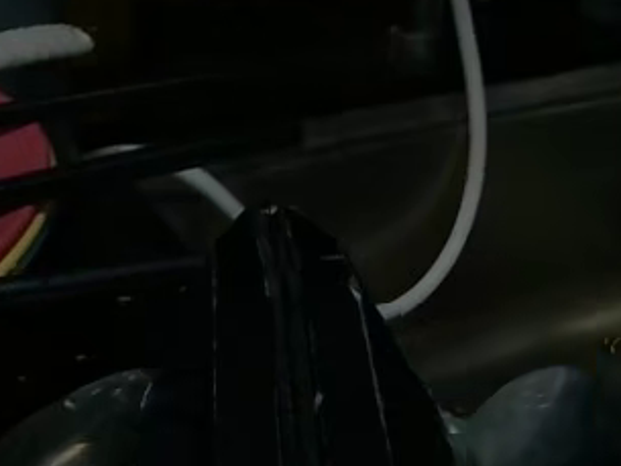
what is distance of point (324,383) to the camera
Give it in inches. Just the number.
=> 2.9
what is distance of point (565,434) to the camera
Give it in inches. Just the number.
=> 9.1
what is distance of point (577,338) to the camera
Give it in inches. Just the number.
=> 26.6
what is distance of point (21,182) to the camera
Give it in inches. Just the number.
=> 7.6
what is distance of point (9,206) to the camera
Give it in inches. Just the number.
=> 7.6
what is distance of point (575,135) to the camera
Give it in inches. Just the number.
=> 24.5
